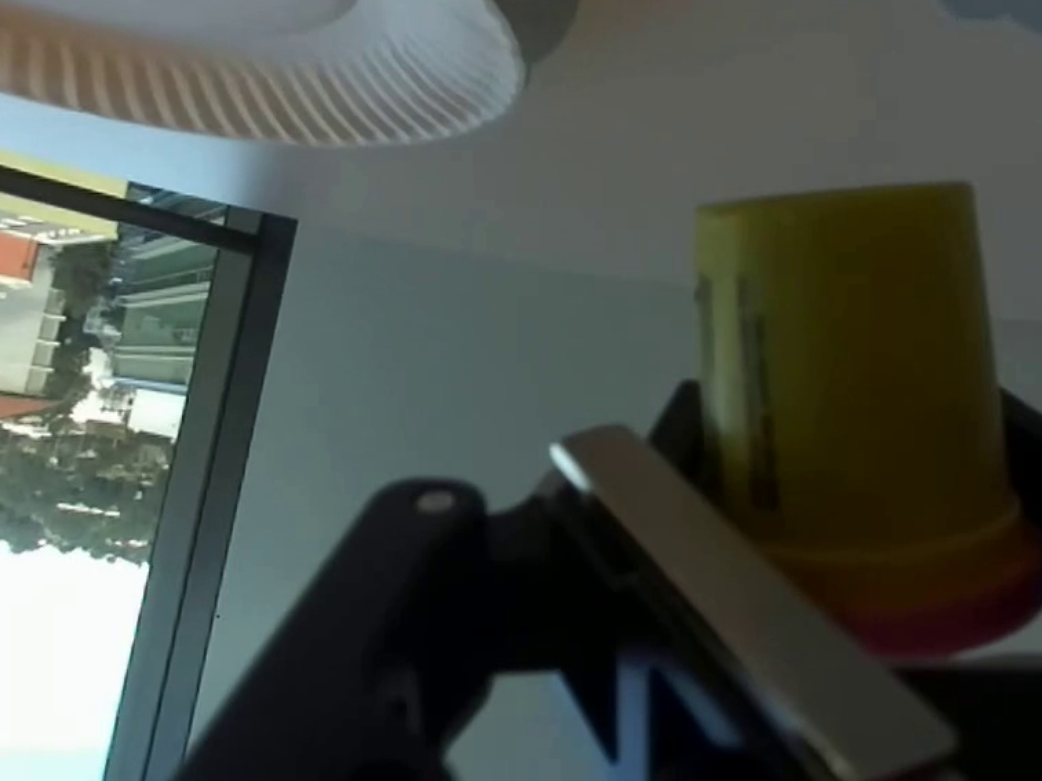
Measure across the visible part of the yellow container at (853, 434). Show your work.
Actual size: about 3.8 cm
Edges: (706, 453), (998, 395)
Size in the image = sqrt((998 - 706)^2 + (453 - 395)^2) = 298 px
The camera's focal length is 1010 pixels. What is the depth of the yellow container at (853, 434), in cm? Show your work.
Depth = focal length * actual size / size in the image = 1010 * 3.8 / 298 = 12.9 cm
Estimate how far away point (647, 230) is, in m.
0.442
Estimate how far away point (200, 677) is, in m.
1.412
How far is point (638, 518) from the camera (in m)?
0.104
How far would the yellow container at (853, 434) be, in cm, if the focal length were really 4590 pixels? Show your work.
Depth = focal length * actual size / size in the image = 4590 * 3.8 / 298 = 58.5 cm
